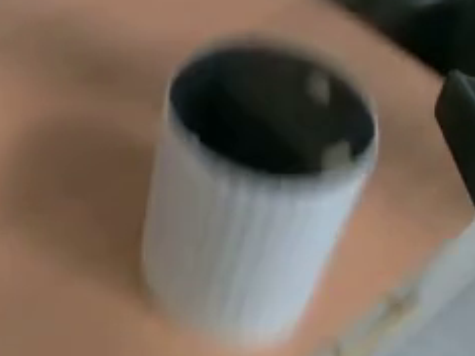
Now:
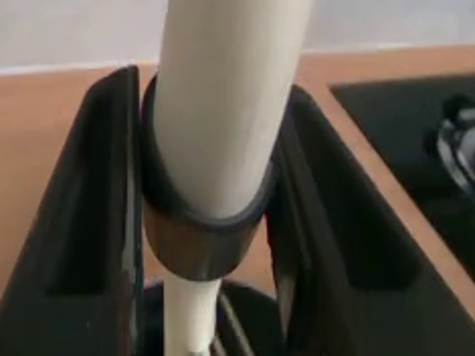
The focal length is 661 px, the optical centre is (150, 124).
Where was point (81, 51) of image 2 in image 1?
out of view
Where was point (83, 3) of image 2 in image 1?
out of view
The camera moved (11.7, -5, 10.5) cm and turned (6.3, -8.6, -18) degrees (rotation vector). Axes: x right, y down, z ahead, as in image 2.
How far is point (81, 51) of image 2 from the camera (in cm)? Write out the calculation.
Same point in image 1: out of view, so can't triangulate
Estimated depth ≈ 82.5 cm
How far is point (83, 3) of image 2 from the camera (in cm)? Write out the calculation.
Same point in image 1: out of view, so can't triangulate
Estimated depth ≈ 77.6 cm
